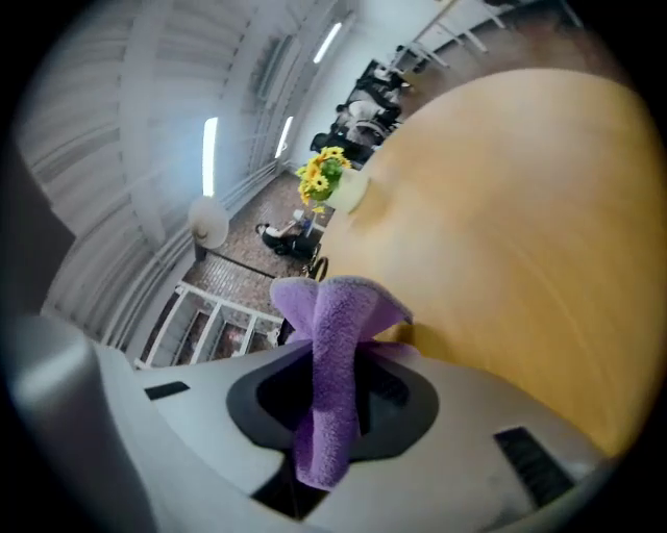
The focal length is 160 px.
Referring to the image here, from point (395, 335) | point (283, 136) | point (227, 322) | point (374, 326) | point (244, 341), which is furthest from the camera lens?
point (283, 136)

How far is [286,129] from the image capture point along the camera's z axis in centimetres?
331.1

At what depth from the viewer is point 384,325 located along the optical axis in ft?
0.358

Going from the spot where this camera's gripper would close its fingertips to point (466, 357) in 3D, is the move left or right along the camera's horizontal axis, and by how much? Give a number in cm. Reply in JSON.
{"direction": "right", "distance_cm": 9.0}

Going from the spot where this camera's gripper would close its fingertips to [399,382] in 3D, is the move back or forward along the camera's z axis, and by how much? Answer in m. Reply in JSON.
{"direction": "back", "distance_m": 0.051}

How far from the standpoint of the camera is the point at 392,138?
343 millimetres

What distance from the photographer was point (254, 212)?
11.150 feet

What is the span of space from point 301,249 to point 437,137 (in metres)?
2.673

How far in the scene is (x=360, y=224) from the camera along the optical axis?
0.344 m

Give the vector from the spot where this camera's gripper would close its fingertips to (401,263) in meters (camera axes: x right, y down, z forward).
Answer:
(0.082, -0.054, 0.067)

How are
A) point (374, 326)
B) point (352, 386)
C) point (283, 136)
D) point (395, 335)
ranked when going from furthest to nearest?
point (283, 136) → point (395, 335) → point (374, 326) → point (352, 386)

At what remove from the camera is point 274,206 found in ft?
12.484

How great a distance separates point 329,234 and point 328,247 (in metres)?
0.081

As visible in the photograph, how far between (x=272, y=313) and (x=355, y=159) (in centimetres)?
246.4

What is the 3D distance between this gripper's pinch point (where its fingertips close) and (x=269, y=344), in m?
2.428

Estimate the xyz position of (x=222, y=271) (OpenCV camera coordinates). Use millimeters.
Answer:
(-1928, 116, 2337)

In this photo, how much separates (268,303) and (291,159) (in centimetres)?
432.5

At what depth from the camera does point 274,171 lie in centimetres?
443.5

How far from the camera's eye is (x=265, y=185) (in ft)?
13.488

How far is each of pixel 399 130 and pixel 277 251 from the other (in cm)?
268.7

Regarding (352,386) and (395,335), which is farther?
(395,335)

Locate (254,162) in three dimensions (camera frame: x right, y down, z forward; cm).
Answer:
(-219.7, -274.0, 354.8)

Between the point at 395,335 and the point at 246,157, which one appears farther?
the point at 246,157

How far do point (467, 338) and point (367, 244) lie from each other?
21.6 cm

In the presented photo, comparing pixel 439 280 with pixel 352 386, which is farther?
pixel 439 280

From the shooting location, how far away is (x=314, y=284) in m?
0.104

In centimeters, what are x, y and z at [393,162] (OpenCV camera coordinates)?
(12.1, -21.6, 29.2)
